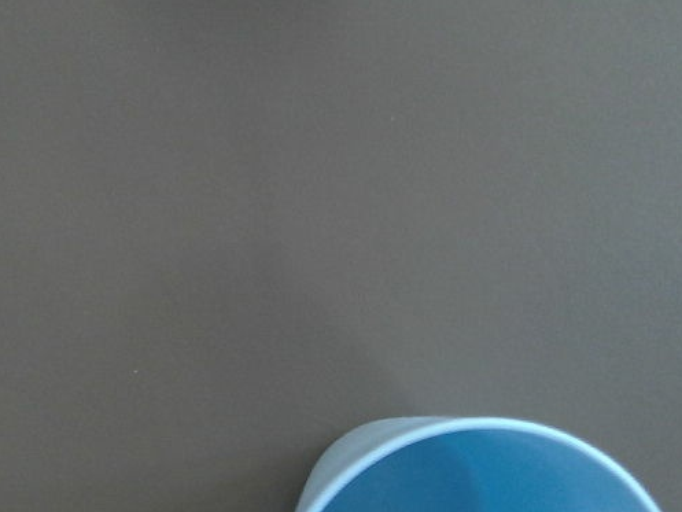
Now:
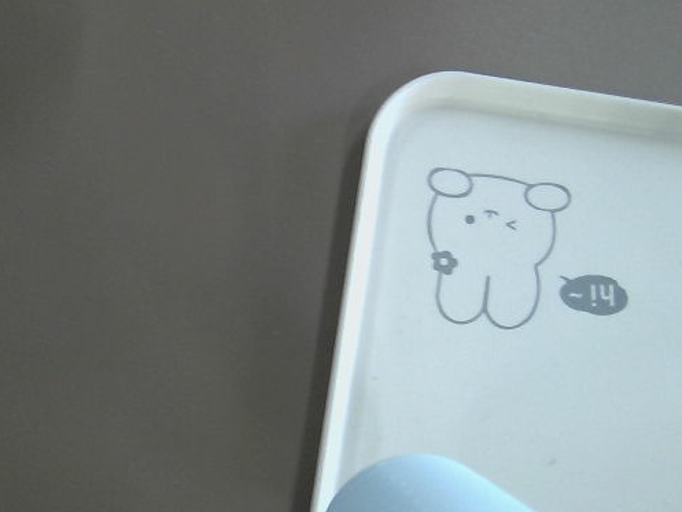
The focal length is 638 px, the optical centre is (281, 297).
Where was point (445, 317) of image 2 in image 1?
out of view
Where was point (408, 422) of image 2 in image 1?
out of view
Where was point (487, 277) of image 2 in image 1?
out of view
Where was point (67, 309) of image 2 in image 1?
out of view
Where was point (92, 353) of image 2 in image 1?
out of view
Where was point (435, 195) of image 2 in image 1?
out of view
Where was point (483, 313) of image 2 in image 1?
out of view
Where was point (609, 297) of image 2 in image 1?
out of view
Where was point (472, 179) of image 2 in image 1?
out of view
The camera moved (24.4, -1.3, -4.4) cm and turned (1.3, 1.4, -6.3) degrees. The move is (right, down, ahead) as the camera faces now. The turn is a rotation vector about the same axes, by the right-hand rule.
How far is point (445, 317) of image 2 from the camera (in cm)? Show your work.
Match in image 1: out of view, so can't triangulate
Depth by eye ≈ 25.7 cm
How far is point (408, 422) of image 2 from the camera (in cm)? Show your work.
Match in image 1: out of view, so can't triangulate
Depth by eye ≈ 25.2 cm
